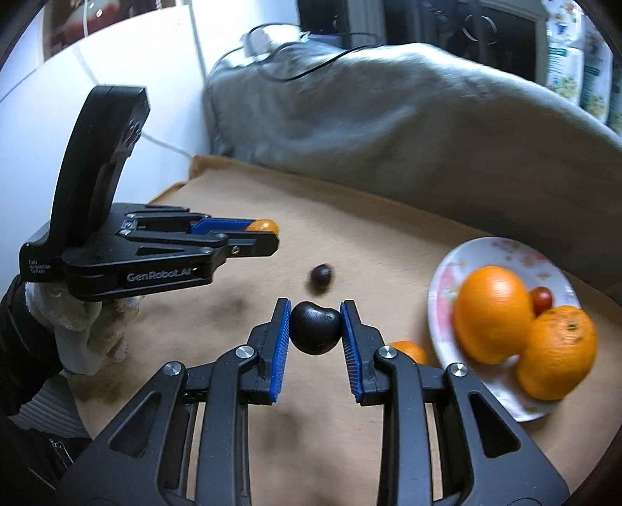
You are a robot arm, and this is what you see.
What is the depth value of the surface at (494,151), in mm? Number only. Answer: 162
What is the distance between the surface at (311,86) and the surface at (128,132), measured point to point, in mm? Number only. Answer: 229
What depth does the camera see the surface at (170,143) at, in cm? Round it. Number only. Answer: 38
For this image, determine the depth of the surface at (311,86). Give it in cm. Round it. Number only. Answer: 24
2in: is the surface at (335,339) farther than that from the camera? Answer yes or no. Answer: Yes
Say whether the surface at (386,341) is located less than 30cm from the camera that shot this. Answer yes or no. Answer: Yes
